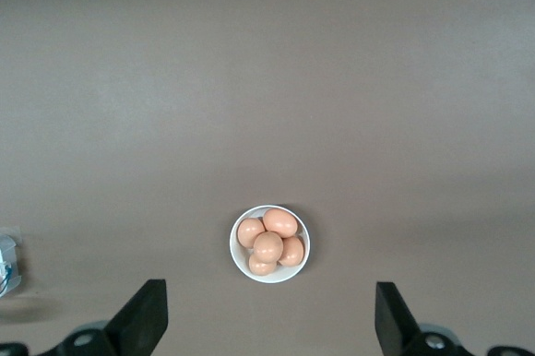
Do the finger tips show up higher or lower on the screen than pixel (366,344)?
higher
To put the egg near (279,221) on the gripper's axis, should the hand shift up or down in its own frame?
down
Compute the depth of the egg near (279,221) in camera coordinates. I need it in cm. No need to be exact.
approx. 53 centimeters
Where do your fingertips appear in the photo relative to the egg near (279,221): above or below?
below
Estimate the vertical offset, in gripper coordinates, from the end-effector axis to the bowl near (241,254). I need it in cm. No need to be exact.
13 centimeters down
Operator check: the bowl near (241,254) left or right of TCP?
left
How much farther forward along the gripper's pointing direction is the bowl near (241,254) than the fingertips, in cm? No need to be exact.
approx. 37 centimeters
